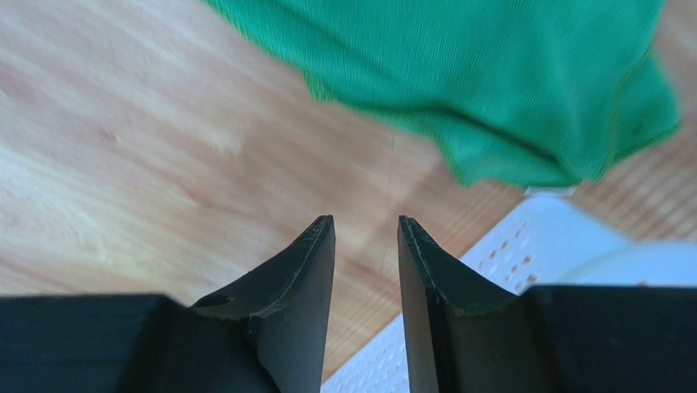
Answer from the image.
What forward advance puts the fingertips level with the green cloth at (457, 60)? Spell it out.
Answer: Nine centimetres.
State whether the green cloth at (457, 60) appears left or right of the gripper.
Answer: Right.
